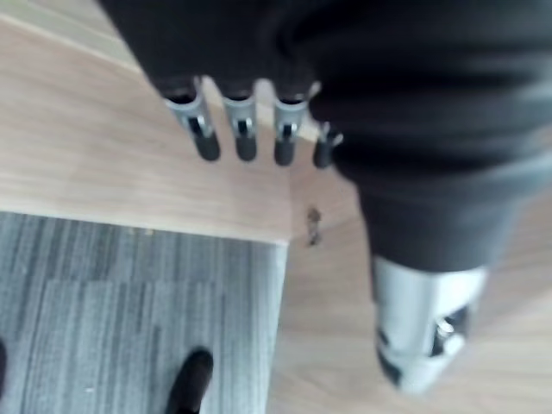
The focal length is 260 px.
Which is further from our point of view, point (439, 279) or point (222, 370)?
point (222, 370)

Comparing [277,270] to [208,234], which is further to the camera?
[277,270]

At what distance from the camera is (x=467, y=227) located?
0.217ft

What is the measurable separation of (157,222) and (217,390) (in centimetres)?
40.8

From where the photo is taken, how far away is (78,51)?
544 millimetres

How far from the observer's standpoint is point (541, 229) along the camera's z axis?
355mm

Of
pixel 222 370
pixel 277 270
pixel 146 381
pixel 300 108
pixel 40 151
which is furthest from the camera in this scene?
pixel 277 270

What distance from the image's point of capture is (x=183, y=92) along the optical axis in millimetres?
88

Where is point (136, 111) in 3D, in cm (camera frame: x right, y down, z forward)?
(-32.5, -22.5, 58.6)

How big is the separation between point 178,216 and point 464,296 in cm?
57.7

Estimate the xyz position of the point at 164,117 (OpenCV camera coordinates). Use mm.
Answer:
(-279, -224, 621)

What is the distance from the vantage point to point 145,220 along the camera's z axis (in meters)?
0.545

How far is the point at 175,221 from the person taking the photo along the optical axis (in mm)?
577

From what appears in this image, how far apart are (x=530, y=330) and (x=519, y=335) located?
17 millimetres

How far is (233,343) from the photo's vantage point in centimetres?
64.9

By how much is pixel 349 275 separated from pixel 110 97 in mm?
659

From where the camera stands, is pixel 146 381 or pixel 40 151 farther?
pixel 146 381

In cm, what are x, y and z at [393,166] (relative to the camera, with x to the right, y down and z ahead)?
(2.5, -1.0, 5.9)

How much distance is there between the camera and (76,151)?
49.9 cm

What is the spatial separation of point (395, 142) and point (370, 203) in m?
0.025

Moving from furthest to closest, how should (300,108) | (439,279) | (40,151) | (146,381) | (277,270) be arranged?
(277,270) → (146,381) → (40,151) → (300,108) → (439,279)

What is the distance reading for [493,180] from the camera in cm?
4.5
